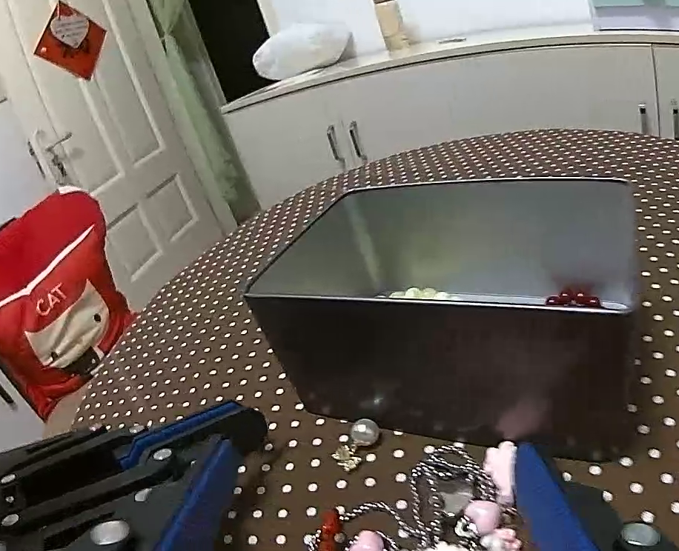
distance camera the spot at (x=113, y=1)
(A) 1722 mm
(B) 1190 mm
(A)
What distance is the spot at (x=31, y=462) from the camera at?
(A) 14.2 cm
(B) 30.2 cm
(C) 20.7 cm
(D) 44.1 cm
(A)
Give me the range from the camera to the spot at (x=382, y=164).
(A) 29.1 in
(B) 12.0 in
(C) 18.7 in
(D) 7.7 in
(C)
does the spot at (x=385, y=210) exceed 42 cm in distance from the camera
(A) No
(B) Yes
(A)
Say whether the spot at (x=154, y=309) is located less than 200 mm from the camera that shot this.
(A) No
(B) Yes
(A)
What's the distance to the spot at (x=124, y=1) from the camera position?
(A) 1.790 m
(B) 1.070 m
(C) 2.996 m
(A)
